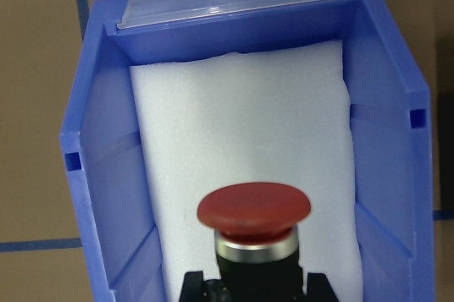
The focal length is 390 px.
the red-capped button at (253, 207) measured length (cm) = 4.1
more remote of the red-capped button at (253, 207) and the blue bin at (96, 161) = blue bin
